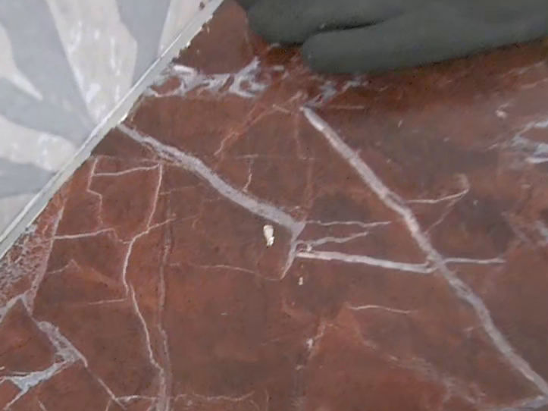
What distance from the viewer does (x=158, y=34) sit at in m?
0.340

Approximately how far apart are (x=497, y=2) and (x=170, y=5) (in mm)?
199

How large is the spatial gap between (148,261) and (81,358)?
44 millimetres

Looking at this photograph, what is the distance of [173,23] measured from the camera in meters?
0.349

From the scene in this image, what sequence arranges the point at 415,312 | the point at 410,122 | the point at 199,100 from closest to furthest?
the point at 415,312 → the point at 410,122 → the point at 199,100

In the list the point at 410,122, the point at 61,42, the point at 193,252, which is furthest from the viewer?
the point at 61,42

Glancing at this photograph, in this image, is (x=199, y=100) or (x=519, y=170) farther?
(x=199, y=100)

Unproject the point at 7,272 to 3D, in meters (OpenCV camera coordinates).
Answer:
(-0.116, 0.027, 0.209)

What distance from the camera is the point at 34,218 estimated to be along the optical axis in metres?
0.223

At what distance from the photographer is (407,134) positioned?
22.4cm

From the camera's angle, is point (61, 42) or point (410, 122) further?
point (61, 42)

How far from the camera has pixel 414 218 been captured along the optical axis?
202 mm

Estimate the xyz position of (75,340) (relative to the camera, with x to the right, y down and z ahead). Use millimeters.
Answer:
(-78, 50, 189)

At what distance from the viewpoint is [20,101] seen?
26.8cm

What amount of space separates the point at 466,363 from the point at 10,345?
16.9 centimetres

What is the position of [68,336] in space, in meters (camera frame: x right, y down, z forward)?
(-0.081, 0.048, 0.190)

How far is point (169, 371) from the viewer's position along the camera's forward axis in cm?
17.8

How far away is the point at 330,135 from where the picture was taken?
0.749 ft

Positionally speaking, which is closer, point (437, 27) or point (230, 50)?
point (437, 27)

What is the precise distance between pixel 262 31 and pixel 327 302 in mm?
128

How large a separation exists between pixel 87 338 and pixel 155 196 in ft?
0.213

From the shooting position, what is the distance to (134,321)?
19.1 cm

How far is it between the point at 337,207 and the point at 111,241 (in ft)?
0.312
